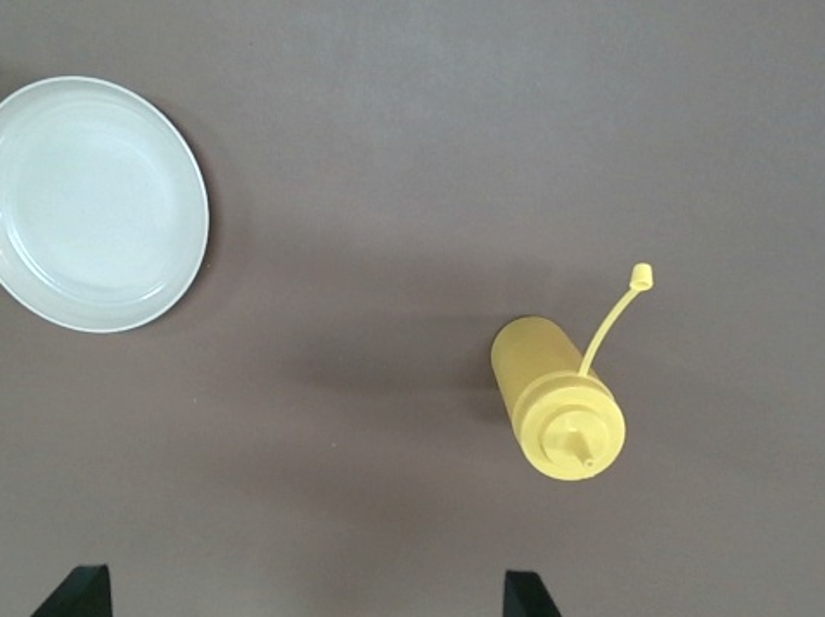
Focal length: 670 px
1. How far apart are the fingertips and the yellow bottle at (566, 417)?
26.1cm
